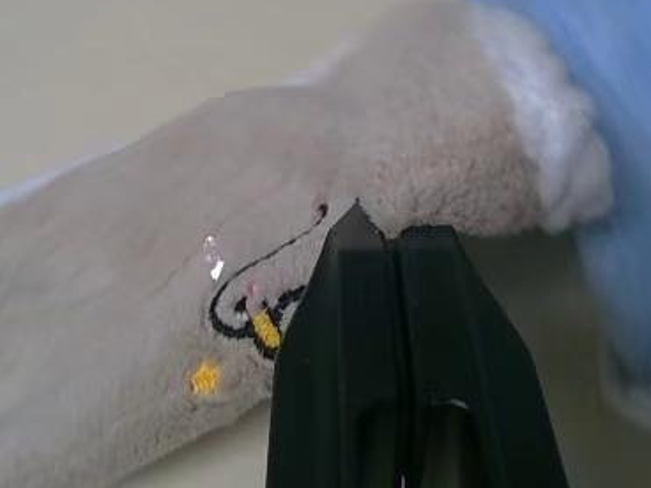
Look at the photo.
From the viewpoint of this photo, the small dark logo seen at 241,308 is 14.3 cm away.
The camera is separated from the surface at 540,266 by 19.5 cm.
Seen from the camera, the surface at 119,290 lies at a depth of 16.1 cm.
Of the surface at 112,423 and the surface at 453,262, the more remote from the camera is the surface at 112,423.
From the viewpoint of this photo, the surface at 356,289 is 10.0 cm away.
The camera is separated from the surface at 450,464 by 8.8 cm.
